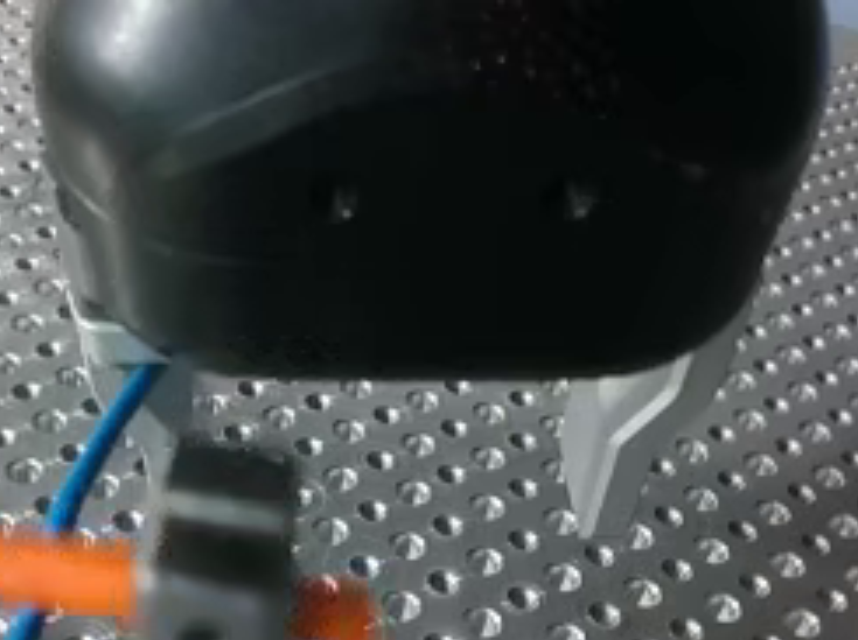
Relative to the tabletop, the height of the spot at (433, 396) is 0 mm.
